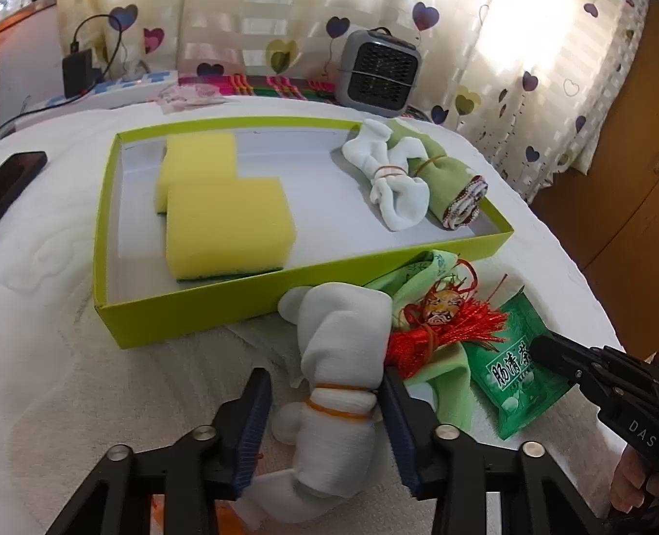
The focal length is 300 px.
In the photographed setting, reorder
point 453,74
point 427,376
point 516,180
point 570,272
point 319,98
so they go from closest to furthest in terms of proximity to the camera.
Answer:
point 427,376 → point 570,272 → point 319,98 → point 453,74 → point 516,180

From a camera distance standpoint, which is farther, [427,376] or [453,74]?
[453,74]

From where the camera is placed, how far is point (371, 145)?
9.09 inches

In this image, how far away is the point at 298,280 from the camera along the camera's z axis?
0.126 meters

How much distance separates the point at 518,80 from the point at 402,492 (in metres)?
0.955

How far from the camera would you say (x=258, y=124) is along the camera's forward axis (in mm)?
211

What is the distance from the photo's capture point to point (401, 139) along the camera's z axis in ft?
0.748

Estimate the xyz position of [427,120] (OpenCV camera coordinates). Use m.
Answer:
(0.201, -0.309, 0.544)

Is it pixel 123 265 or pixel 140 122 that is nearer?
pixel 123 265

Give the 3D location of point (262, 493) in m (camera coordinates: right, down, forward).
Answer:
(-0.022, 0.074, 0.076)

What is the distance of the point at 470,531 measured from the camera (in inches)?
1.45

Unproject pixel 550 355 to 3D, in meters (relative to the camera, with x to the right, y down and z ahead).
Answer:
(0.137, 0.050, 0.142)

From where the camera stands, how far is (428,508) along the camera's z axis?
9.9cm

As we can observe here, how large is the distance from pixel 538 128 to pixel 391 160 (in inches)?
31.30

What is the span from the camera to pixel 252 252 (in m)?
0.130

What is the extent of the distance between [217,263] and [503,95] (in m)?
0.789

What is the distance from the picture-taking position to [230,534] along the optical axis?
0.224ft

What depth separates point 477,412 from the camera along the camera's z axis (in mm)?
138

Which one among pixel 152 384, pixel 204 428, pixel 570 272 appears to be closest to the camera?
pixel 204 428

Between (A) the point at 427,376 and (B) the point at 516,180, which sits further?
(B) the point at 516,180

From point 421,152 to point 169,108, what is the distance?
260 millimetres

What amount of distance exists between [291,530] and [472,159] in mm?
476

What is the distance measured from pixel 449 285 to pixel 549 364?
0.087m
